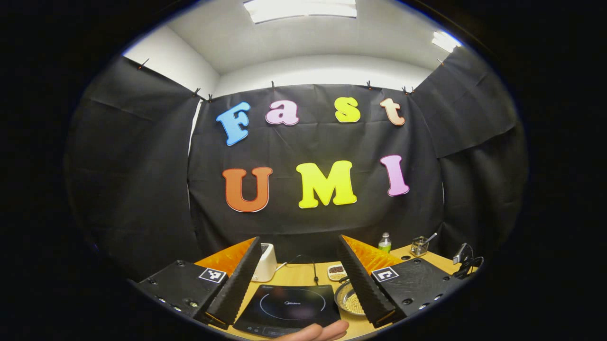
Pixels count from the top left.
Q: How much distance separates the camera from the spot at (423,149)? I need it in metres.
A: 0.777 metres
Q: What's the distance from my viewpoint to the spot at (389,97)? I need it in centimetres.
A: 93.5 centimetres
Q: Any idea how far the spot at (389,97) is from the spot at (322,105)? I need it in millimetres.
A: 595 millimetres
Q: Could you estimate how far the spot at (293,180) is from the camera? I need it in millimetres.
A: 820 millimetres
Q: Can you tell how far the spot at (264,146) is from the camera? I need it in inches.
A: 34.2 inches
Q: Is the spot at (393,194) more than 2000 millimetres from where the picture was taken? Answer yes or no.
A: no
